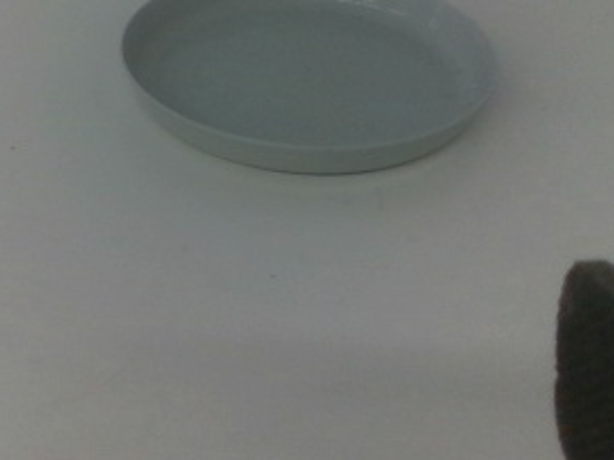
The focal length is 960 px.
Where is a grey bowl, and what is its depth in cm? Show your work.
Position in the image: (314, 71)
Opposite edges: (123, 58), (493, 82)
Size in pixels = sqrt((493 - 123)^2 + (82 - 58)^2) = 371 px
True size: about 17.7 cm
Distance = focal length * true size / size in pixels = 960 * 17.7 / 371 = 45.8 cm
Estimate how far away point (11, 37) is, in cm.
51.1
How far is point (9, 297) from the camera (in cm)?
34.4
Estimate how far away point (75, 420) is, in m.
0.299
